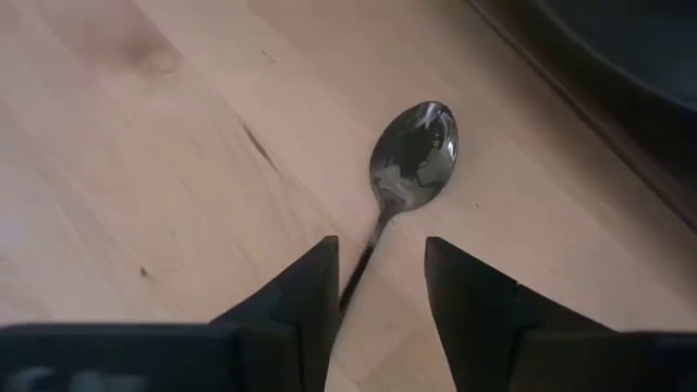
please estimate depth for the metal spoon at [412, 164]
In cm, please.
16.6 cm.
What's the range from the camera to the spot at pixel [162, 31]? In cm, please.
19.8 cm.
Give me the depth of the spot at pixel [362, 339]. In cm, please.
17.3 cm.
What is the depth value of the spot at pixel [426, 363]? In cm, please.
16.9 cm.
What's the depth to the spot at pixel [594, 141]? In cm, please.
17.7 cm.
please estimate depth for the spot at pixel [180, 186]
In cm, please.
18.7 cm.
Depth to the spot at pixel [450, 217], please. In cm, please.
17.7 cm.
